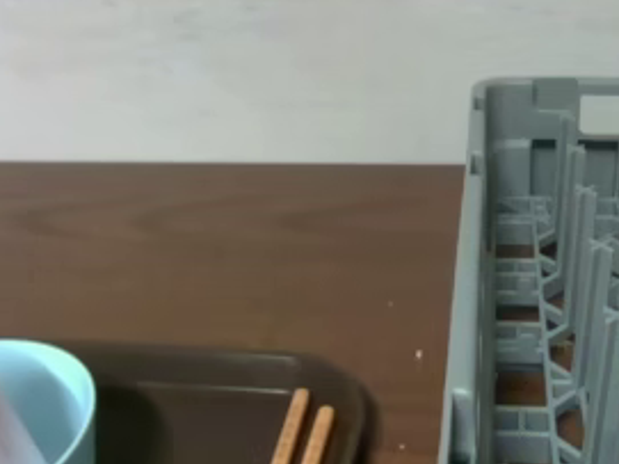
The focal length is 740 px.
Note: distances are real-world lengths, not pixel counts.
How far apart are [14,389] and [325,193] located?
0.960 feet

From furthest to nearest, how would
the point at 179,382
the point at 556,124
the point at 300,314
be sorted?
the point at 556,124, the point at 300,314, the point at 179,382

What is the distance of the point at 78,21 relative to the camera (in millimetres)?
623

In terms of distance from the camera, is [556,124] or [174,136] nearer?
[556,124]

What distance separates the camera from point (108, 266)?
1.691 ft

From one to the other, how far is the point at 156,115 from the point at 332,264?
0.238 meters

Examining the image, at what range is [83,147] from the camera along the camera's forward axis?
26.56 inches

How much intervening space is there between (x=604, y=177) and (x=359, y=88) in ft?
0.701

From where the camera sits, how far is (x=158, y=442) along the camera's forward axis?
356 millimetres

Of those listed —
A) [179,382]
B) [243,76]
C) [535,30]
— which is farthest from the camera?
[243,76]

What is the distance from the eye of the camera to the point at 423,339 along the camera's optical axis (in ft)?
1.325

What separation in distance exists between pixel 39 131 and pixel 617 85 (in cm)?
47.1

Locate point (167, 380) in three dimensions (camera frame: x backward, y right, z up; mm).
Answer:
(-394, -69, -76)

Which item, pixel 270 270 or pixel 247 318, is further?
pixel 270 270

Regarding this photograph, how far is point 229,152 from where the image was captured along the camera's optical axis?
0.645 m

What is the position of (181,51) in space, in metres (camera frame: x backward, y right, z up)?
(-0.614, -0.094, 0.139)

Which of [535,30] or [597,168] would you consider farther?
[535,30]

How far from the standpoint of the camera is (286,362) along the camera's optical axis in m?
0.381

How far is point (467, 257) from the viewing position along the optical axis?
278 millimetres

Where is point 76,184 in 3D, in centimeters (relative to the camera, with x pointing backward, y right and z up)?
(-64.2, -18.0, 3.7)

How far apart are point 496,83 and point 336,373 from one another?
222 millimetres

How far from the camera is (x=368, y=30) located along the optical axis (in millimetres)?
571

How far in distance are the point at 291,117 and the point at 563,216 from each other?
25.4 cm
